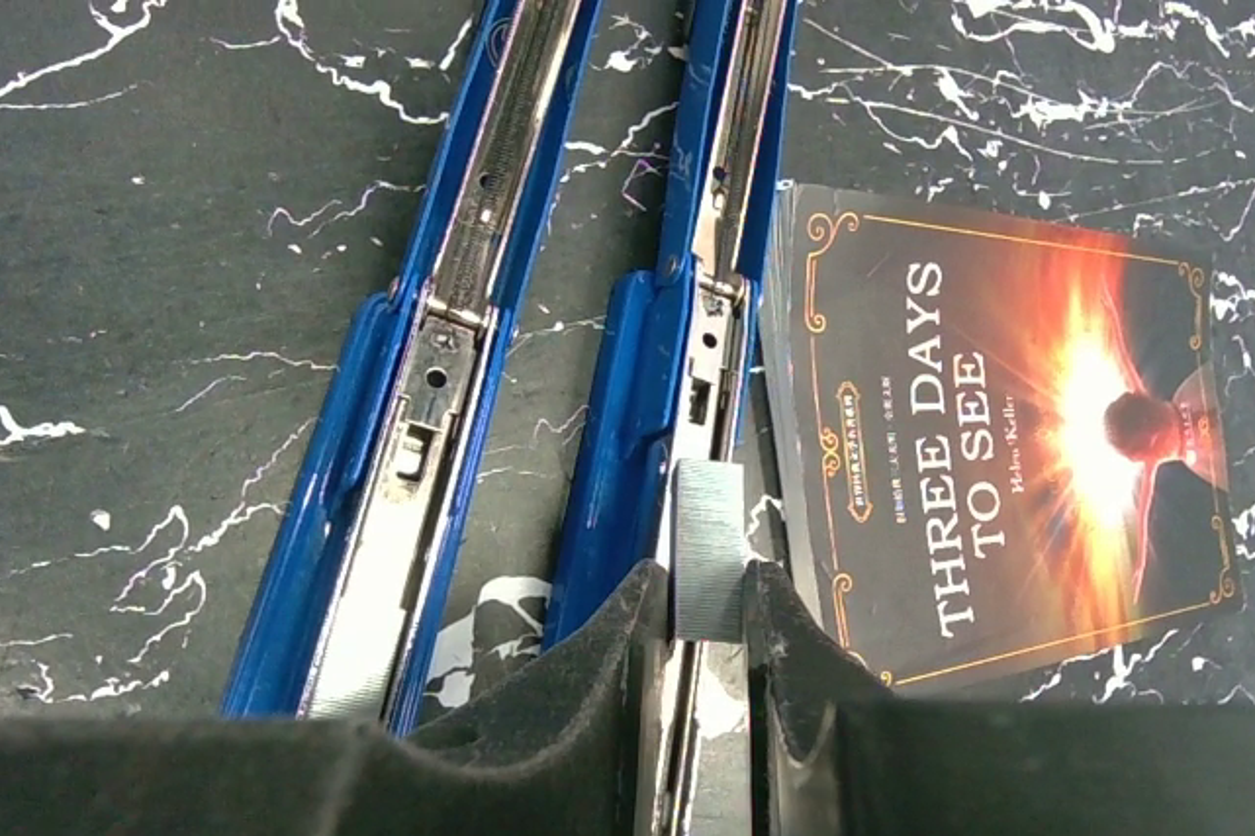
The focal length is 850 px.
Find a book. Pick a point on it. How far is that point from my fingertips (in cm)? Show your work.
Where the fingertips would meet: at (704, 579), depth ≈ 14.9 cm
Book: at (993, 390), depth ≈ 27.1 cm
Forward = object depth − fingertip depth = 27.1 − 14.9 = 12.2 cm
Right of the fingertips ≈ 8.6 cm
Down from the fingertips ≈ -4.6 cm
Straight-line distance = √(forward² + right² + down²) = √(12.2² + 8.6² + (-4.6)²) = 15.6 cm
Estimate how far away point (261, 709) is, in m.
0.154
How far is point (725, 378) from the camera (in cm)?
20.2
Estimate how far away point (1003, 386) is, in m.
0.274
